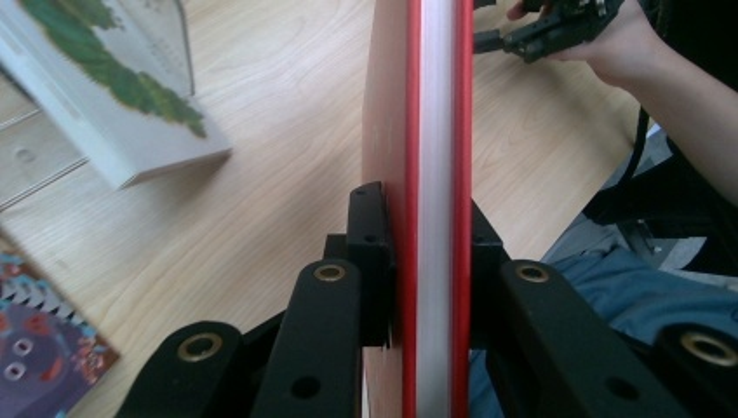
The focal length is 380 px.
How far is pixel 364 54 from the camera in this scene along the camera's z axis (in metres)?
0.365

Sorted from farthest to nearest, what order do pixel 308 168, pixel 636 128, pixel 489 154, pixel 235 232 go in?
1. pixel 636 128
2. pixel 489 154
3. pixel 308 168
4. pixel 235 232

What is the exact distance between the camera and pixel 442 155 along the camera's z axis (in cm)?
7.1

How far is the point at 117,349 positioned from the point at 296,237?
15.5 centimetres

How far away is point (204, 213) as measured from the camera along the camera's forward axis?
304 mm

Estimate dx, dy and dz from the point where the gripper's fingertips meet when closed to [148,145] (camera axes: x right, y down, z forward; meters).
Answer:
(-0.129, -0.036, 0.092)

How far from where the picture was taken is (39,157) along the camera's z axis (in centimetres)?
26.6

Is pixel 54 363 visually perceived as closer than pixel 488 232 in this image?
No

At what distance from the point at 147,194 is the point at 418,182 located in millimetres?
284

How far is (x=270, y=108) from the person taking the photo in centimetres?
32.8

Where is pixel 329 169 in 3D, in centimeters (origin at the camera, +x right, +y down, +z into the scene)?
(-3.6, -3.6, 34.5)

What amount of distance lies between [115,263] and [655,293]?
525 mm

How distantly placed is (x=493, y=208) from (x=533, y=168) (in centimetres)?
7.6

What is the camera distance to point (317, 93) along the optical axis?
0.345m

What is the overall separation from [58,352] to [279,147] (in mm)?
208

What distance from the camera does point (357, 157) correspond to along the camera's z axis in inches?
14.02

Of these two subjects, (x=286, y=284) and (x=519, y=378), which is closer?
(x=519, y=378)

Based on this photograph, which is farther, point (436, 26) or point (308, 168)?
point (308, 168)

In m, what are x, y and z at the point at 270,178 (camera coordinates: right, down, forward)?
(-0.085, -0.026, 0.325)

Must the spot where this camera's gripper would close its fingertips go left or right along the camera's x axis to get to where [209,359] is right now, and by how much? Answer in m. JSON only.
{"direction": "left", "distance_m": 0.033}

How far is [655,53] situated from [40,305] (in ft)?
1.725

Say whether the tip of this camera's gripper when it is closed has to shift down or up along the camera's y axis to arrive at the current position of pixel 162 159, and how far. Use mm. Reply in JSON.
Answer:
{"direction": "up", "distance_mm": 29}

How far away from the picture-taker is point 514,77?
433mm

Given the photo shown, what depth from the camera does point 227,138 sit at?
0.311 metres

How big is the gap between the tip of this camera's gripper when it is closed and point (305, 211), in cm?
23.3

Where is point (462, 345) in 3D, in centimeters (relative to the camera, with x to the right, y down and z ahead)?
(1.7, 2.6, 7.1)

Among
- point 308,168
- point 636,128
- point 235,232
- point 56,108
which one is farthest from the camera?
point 636,128
